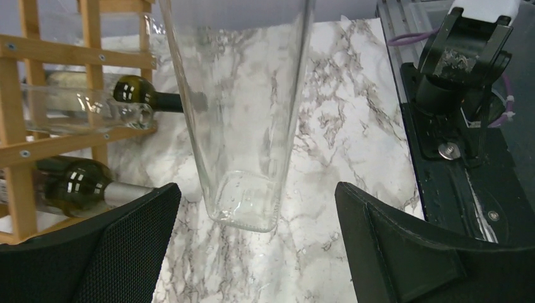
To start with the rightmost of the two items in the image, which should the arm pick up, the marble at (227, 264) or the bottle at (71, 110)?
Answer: the marble
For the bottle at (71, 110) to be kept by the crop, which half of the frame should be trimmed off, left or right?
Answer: right
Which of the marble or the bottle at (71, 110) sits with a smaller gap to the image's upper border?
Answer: the bottle
